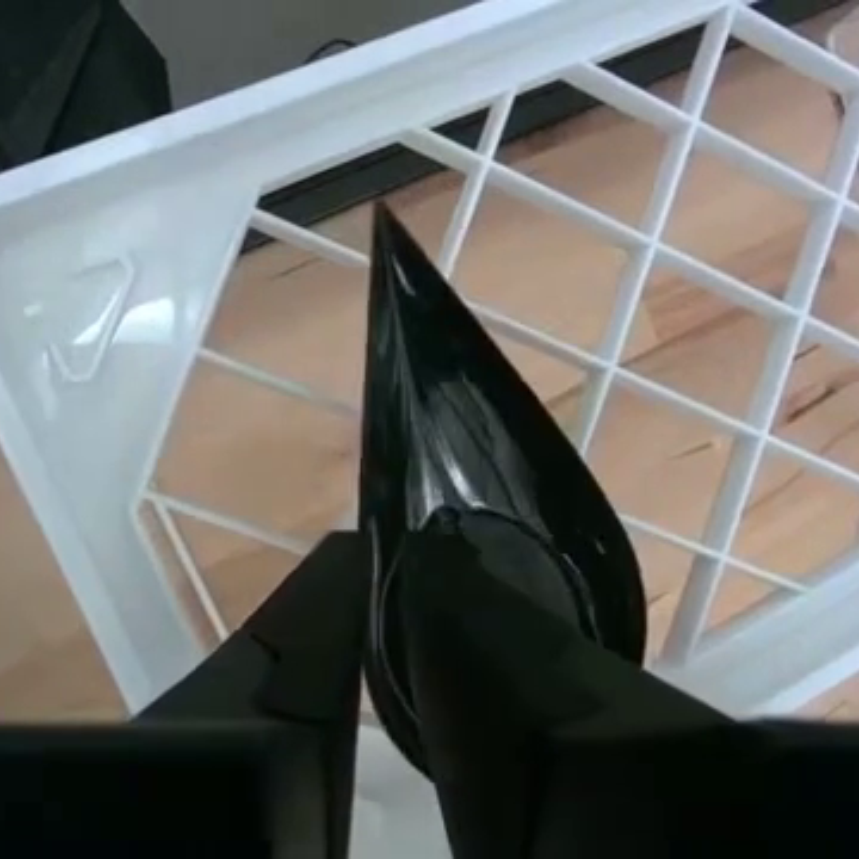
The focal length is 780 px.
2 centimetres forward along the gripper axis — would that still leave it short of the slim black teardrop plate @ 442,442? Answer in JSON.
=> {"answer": false}
